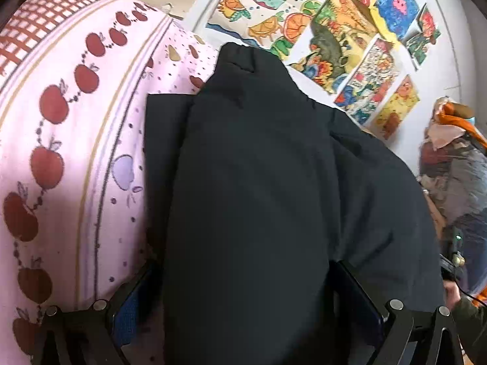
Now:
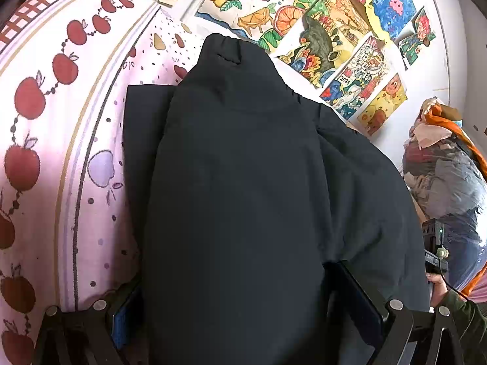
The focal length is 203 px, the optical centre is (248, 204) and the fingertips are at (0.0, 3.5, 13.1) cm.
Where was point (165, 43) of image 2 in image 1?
[180, 54]
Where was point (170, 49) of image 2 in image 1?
[185, 59]
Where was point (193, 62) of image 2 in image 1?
[209, 72]
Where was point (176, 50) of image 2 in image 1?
[191, 61]
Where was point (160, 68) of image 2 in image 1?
[177, 78]
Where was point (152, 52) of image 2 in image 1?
[168, 63]
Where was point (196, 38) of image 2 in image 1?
[209, 49]
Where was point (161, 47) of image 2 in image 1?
[176, 58]
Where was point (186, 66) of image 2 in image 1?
[201, 75]
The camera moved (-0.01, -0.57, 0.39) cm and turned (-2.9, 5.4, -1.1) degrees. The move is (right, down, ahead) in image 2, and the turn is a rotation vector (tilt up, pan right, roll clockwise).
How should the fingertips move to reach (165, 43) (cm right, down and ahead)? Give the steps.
Match in image 1: (180, 54)
Lens distortion: too large to triangulate
Depth ≈ 12.7 cm
Right of the camera ≈ -7.5 cm
Down from the camera ≈ -14.5 cm
From the fingertips = (right, down, depth) - fingertips = (-7.5, -14.5, 12.7) - (0.0, 3.5, 13.1) = (-7.5, -18.0, -0.4) cm
Between the fingers? no
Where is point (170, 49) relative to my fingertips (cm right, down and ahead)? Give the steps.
Match in image 1: (185, 59)
Lens distortion: too large to triangulate
Depth ≈ 13.4 cm
Right of the camera ≈ -7.2 cm
Down from the camera ≈ -14.3 cm
From the fingertips = (right, down, depth) - fingertips = (-7.2, -14.3, 13.4) - (0.0, 3.5, 13.1) = (-7.2, -17.8, 0.3) cm
Between the fingers? no
